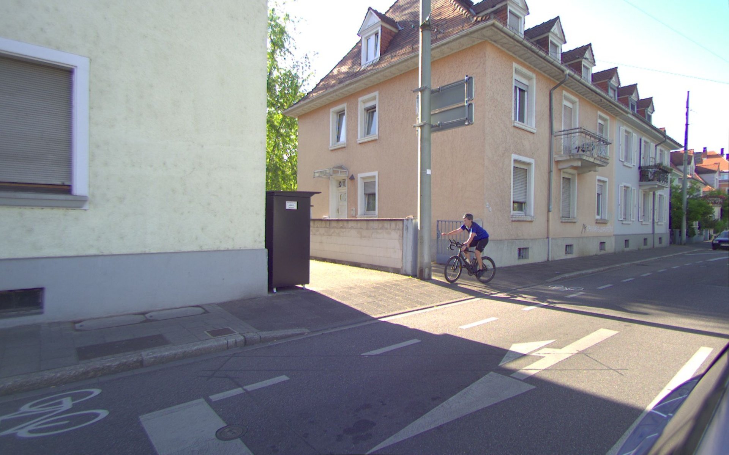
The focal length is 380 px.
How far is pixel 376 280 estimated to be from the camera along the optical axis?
29.3ft

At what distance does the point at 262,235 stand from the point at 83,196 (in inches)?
112

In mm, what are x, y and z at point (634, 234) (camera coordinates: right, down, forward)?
(16211, 664, 22251)

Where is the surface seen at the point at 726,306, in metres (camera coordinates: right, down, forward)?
(6.96, 1.52, 7.14)

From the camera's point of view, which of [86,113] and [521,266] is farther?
[521,266]

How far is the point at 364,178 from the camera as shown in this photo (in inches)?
666

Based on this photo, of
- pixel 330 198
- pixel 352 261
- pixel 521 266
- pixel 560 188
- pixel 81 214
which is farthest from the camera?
pixel 330 198

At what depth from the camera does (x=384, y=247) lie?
10719 millimetres

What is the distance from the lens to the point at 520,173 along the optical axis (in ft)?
45.7

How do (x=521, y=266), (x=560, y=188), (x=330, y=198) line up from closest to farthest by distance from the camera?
(x=521, y=266) → (x=560, y=188) → (x=330, y=198)

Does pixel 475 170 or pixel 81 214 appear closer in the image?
pixel 81 214

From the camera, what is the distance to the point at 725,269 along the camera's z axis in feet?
44.0

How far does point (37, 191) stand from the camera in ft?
17.0

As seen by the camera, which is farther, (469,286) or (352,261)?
(352,261)

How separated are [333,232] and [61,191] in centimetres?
801

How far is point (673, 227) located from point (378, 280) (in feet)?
101

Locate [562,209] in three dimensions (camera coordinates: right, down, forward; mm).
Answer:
(8553, -549, 15861)

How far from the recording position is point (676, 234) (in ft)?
103

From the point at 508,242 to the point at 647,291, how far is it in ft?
14.9

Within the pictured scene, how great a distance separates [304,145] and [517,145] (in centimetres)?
1131

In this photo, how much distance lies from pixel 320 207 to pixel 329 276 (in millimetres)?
10108

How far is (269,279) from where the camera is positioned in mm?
7358

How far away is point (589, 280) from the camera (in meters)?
10.5
